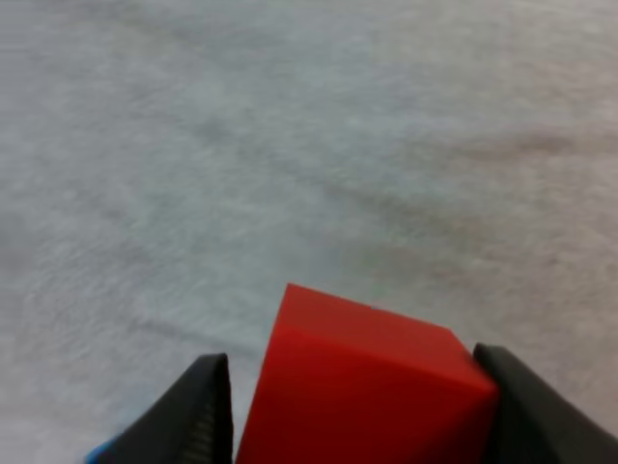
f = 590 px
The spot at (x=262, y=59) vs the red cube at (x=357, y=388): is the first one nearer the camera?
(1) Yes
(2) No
2
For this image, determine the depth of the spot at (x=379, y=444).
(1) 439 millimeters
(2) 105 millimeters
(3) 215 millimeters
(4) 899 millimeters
2
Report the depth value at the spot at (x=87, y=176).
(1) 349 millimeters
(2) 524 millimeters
1
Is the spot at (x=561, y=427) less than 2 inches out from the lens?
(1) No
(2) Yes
1
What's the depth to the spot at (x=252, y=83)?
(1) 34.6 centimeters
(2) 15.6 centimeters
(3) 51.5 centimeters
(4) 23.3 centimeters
1
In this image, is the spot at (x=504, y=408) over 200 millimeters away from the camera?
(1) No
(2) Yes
1
